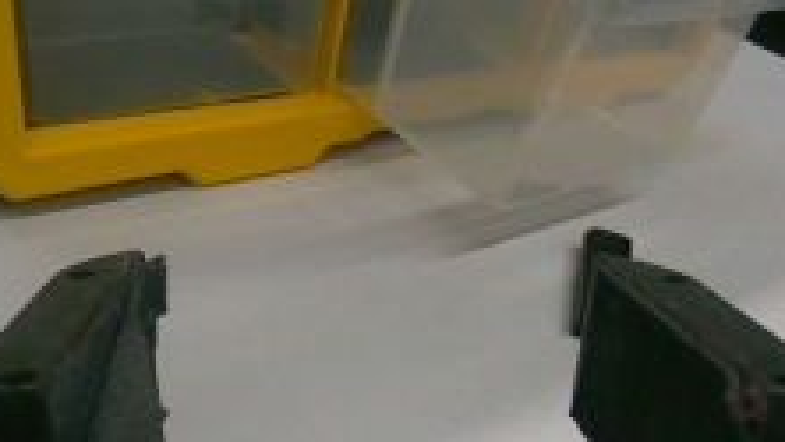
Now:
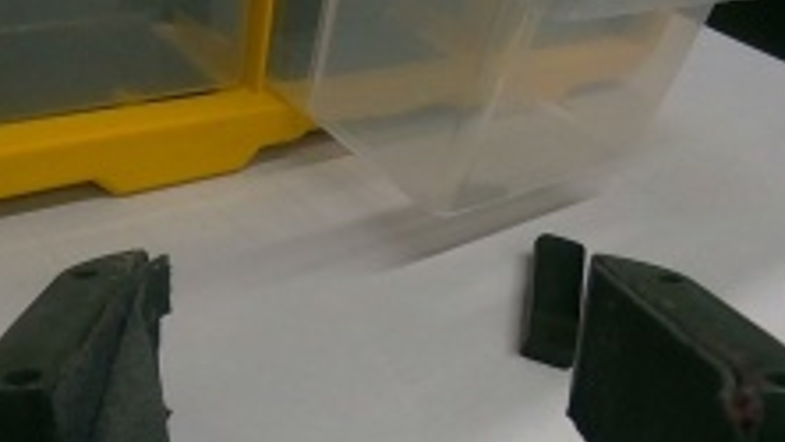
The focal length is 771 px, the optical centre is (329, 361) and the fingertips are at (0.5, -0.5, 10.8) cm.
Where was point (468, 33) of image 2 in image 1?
[523, 44]
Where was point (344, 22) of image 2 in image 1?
[411, 31]
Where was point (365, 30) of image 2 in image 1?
[426, 40]
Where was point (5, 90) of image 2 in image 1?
[106, 88]
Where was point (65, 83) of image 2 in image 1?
[157, 83]
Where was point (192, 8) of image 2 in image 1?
[267, 19]
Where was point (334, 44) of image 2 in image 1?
[401, 50]
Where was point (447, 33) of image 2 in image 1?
[502, 44]
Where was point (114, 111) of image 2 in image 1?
[199, 110]
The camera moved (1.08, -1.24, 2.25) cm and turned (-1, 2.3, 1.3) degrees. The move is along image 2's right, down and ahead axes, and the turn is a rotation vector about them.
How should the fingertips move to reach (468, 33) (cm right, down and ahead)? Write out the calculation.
Same point in image 1: (523, 44)
Lens distortion: small, but there's too little parallax to triangulate reliably
Depth: about 20.5 cm
Right of the camera = (x - centre x) * depth / focal length = (468 - 329) * 20.5 / 771 = 3.7 cm
Down from the camera = (y - centre y) * depth / focal length = (33 - 361) * 20.5 / 771 = -8.7 cm
Offset = (right, down, depth) - fingertips = (3.7, -8.7, 20.5) - (0.5, -0.5, 10.8) = (3.2, -8.2, 9.7) cm
Would the fingertips close on that exact spot? no
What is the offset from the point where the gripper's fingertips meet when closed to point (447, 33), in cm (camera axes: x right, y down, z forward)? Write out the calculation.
Same point in image 1: (502, 44)
Lens distortion: small, but there's too little parallax to triangulate reliably
Depth: about 21.1 cm
Right of the camera = (x - centre x) * depth / focal length = (447 - 329) * 21.1 / 771 = 3.2 cm
Down from the camera = (y - centre y) * depth / focal length = (33 - 361) * 21.1 / 771 = -9.0 cm
Offset = (right, down, depth) - fingertips = (3.2, -9.0, 21.1) - (0.5, -0.5, 10.8) = (2.7, -8.5, 10.3) cm
Would the fingertips close on that exact spot? no
